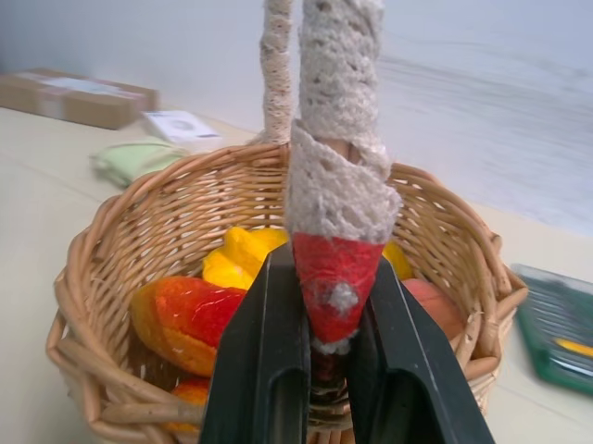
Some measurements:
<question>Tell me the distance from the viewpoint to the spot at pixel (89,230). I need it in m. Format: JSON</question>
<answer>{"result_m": 0.158}</answer>
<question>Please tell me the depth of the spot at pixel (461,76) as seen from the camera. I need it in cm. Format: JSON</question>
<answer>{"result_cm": 57.8}</answer>
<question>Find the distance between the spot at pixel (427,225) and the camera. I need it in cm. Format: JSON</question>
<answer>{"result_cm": 24.1}</answer>
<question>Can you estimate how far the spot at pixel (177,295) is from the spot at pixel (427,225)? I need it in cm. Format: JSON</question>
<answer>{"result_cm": 16.1}</answer>
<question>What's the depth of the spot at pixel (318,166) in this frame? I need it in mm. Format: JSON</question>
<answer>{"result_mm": 59}</answer>
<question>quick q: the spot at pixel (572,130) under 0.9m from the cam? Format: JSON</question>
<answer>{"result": true}</answer>
